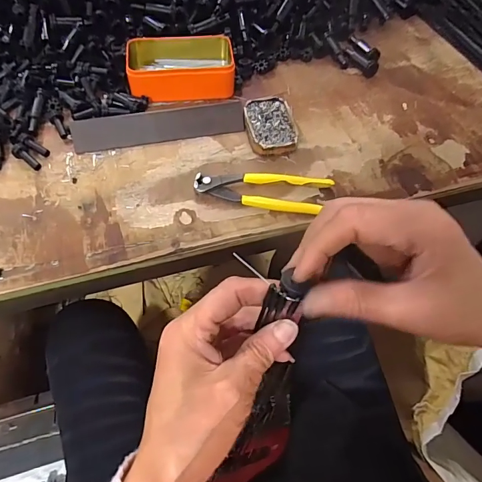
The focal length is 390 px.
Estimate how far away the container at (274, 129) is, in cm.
51.5
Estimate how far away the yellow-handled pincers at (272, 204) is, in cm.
46.4
